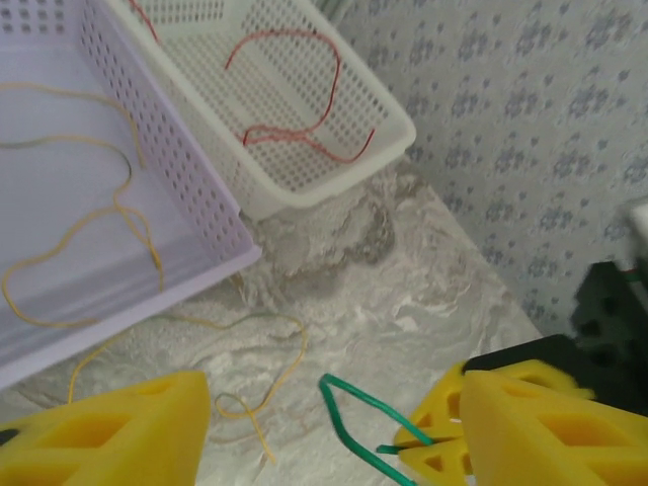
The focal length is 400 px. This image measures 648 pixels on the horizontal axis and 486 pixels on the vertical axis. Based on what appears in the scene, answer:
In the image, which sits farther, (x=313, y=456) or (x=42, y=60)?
(x=42, y=60)

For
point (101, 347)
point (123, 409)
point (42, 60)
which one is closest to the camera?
point (123, 409)

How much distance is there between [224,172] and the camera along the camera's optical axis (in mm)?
389

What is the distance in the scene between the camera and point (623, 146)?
52.3cm

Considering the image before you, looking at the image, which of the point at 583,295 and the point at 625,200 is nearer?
the point at 583,295

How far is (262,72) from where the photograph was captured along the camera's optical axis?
564 millimetres

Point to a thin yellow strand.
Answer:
(294, 363)

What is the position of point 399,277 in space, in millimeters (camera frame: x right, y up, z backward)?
(92, -45, -519)

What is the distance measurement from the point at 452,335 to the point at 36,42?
0.572 meters

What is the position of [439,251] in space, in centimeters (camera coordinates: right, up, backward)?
(16.4, -1.2, -58.7)

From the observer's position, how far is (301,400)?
37.5 centimetres

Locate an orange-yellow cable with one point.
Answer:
(93, 215)

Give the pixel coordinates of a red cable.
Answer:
[334, 84]

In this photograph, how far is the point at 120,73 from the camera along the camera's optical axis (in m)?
0.386

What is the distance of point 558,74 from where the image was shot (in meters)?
0.541

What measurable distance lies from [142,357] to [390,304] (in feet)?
0.927

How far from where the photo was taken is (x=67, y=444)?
0.065 meters

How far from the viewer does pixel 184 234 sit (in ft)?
1.279

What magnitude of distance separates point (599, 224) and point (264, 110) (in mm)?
505

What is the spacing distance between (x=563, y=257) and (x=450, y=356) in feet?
0.915
